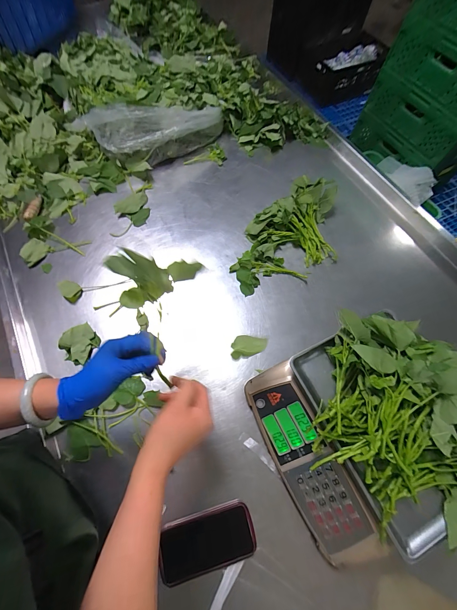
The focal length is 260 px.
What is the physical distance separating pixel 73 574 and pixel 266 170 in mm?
944

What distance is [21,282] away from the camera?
667mm

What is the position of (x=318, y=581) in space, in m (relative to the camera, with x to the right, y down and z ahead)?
(0.157, 0.479, 0.458)

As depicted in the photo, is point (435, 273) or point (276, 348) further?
point (435, 273)

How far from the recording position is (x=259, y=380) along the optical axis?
549mm

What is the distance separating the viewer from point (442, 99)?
1183 mm

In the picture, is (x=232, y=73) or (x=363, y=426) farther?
(x=232, y=73)

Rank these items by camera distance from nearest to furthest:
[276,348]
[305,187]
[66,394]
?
[66,394] → [276,348] → [305,187]

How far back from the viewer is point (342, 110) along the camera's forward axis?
1795 millimetres

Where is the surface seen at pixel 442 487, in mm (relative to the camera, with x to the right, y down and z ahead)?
(342, 291, 422)

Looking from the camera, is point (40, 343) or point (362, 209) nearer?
point (40, 343)

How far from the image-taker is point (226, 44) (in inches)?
42.34

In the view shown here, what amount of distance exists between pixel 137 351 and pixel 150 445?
123 mm

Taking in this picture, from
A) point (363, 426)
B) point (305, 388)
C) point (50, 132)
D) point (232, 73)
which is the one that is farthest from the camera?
point (232, 73)

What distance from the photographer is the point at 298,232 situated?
2.334 feet

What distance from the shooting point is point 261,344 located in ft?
1.460

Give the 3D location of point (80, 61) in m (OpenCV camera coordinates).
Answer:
(-0.488, -0.802, 0.869)

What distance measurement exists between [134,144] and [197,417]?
0.775 metres

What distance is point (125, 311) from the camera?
0.642 m

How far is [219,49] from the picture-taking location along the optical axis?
1052 mm

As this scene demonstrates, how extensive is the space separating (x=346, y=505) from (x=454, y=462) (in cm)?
18.4

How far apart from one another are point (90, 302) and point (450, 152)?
169.1cm

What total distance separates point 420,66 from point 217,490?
184.6 centimetres
